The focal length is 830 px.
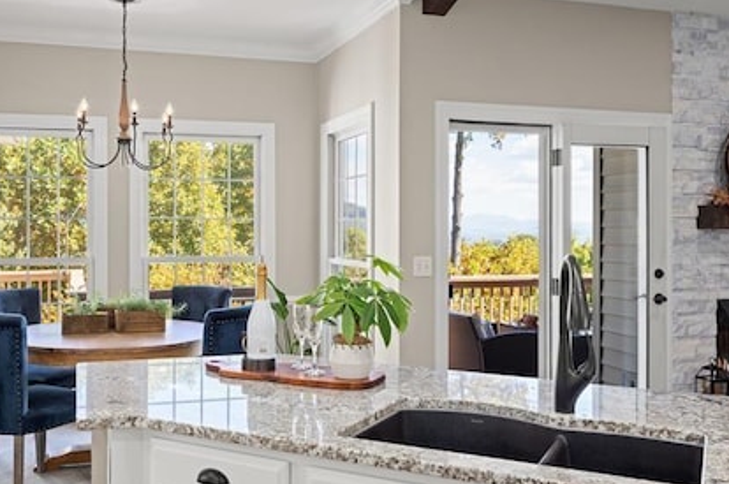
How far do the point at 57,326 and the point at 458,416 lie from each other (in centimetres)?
316

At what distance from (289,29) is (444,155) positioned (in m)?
1.62

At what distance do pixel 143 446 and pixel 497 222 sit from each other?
3.35 metres

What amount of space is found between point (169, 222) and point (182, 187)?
272 millimetres

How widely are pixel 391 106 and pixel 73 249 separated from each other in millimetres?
2538

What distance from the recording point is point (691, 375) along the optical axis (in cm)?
532

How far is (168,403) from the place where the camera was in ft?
7.09

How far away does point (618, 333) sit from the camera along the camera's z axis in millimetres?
5351

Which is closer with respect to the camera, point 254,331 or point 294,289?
point 254,331

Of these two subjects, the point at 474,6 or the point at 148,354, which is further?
the point at 474,6

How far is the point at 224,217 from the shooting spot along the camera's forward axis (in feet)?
20.0

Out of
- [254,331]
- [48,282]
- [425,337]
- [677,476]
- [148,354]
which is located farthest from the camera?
[48,282]

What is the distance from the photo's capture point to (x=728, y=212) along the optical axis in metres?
5.37

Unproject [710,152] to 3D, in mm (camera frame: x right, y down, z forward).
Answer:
(2192, -570, 5429)

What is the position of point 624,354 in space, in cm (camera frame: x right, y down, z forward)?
(163, 71, 535)

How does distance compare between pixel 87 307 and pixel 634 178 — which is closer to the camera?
pixel 87 307

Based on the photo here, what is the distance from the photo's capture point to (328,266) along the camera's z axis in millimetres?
6029

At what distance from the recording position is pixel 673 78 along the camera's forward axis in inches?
210

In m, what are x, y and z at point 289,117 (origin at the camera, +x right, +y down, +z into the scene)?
(-0.56, -0.93, 6.15)

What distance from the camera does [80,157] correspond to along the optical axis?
224 inches

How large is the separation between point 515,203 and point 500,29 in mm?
1029

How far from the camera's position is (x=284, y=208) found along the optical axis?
6.13m

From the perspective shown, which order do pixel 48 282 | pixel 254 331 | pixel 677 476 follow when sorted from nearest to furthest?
pixel 677 476 → pixel 254 331 → pixel 48 282
